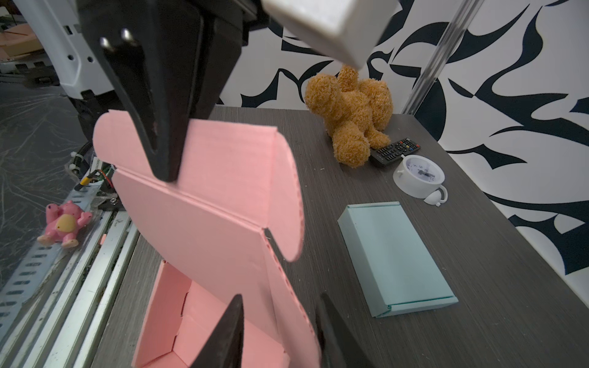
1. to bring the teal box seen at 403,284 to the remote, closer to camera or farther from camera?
Farther.
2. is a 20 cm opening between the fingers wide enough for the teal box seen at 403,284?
Yes.
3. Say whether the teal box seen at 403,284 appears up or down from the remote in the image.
Down.
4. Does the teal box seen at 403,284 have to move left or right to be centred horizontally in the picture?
Left.
